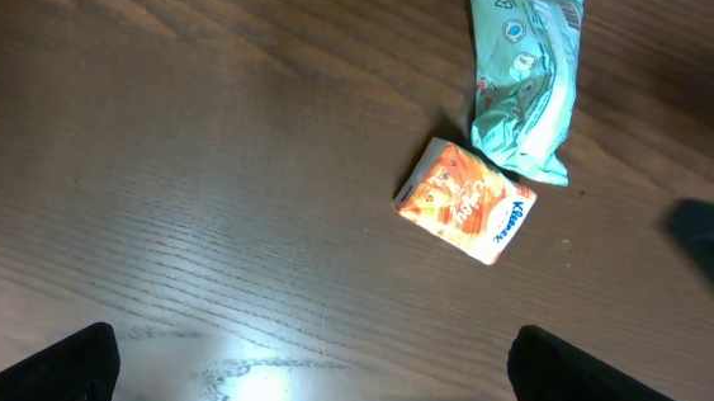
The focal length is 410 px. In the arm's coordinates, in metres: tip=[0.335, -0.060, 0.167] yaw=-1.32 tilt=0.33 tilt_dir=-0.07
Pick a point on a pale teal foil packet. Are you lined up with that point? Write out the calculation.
Pale teal foil packet: pixel (526, 22)
Spot straight below the gripper: (281, 216)
Gap right in the image ≈ 0.135 m
Gap up in the image ≈ 0.117 m
Image right, in the arm's axes = (cos(yaw), sin(yaw)) = (cos(-1.32), sin(-1.32)) = (0.248, -0.969)
Image up, in the arm's axes = (-sin(yaw), cos(yaw)) = (0.969, 0.248)
Move = gap right × image right + gap up × image up = 0.135 × (0.248, -0.969) + 0.117 × (0.969, 0.248) = (0.147, -0.102) m
Target = tip + move = (0.335, -0.060) + (0.147, -0.102) = (0.482, -0.162) m
Distance to move = √(0.147² + (-0.102)²) = 0.179 m
Lined up (within 0.02 m)? 0.179 ≥ 0.02, so no
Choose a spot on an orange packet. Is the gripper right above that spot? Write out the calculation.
Orange packet: pixel (458, 199)
Spot straight below the gripper: (281, 216)
Gap right in the image ≈ 0.105 m
Gap up in the image ≈ 0.015 m
Image right, in the arm's axes = (cos(yaw), sin(yaw)) = (cos(-1.32), sin(-1.32)) = (0.248, -0.969)
Image up, in the arm's axes = (-sin(yaw), cos(yaw)) = (0.969, 0.248)
Move = gap right × image right + gap up × image up = 0.105 × (0.248, -0.969) + 0.015 × (0.969, 0.248) = (0.041, -0.098) m
Target = tip + move = (0.335, -0.060) + (0.041, -0.098) = (0.376, -0.158) m
Distance to move = √(0.041² + (-0.098)²) = 0.106 m
Lined up (within 0.02 m)? 0.106 ≥ 0.02, so no
